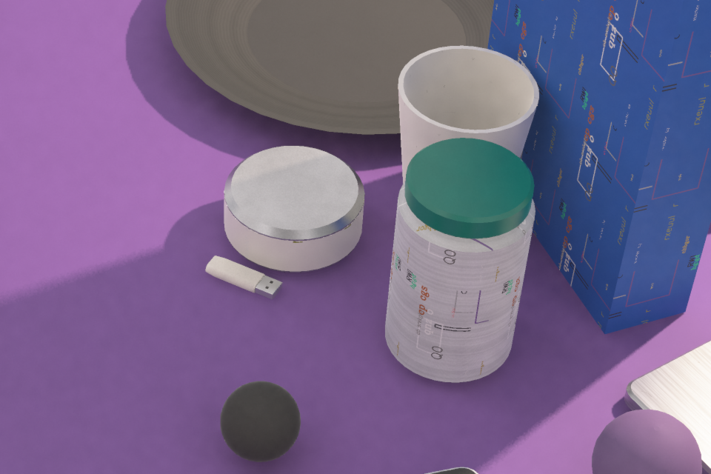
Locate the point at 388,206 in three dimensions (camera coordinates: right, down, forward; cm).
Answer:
(2.1, -1.9, 102.1)

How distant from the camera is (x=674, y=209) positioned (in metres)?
0.895

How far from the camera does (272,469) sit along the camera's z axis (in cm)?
86.2

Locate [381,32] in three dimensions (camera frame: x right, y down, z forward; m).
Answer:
(0.018, -0.145, 1.149)

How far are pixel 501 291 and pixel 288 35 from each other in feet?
1.138

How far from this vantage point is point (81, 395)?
0.892m

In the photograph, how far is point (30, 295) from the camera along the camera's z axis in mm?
946

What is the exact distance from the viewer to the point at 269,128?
1.070 metres

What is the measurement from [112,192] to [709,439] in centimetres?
39.6

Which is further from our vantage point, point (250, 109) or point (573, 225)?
point (250, 109)

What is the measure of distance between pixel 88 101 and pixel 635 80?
399 mm

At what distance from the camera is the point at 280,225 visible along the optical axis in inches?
37.42

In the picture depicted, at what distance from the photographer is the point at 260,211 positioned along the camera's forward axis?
0.958 m

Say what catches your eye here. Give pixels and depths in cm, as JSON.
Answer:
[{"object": "USB stick", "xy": [244, 277], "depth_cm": 95.6}, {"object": "jar", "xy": [459, 259], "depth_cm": 84.2}]

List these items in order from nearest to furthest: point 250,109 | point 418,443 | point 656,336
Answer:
point 418,443 < point 656,336 < point 250,109

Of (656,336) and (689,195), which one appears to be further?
(656,336)

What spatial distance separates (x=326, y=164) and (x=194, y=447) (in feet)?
0.696

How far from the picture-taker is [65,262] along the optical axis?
0.967m
